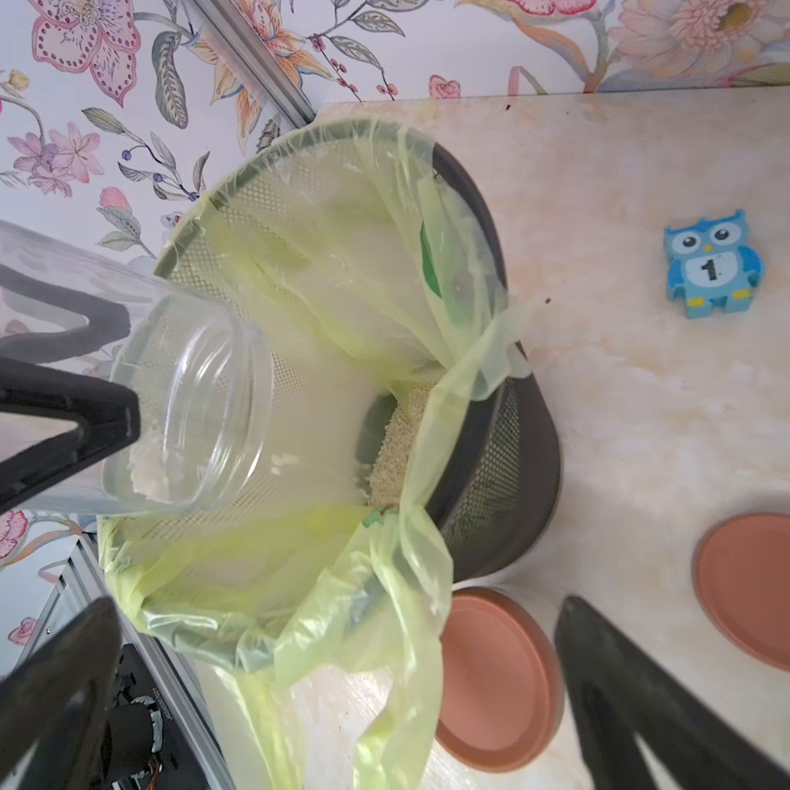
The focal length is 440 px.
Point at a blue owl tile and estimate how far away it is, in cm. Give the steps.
Pixel: (716, 267)
Opposite edges: (701, 219), (721, 308)
Size in pixels = sqrt((721 - 701)^2 + (308 - 219)^2) = 91 px
True size: about 6.6 cm
Depth = focal length * true size / size in pixels = 440 * 6.6 / 91 = 31.9 cm
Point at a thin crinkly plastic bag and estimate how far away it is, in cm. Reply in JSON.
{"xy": [343, 248], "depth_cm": 27.1}
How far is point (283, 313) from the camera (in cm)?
31.8
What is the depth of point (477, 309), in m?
0.143
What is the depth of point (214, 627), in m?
0.170
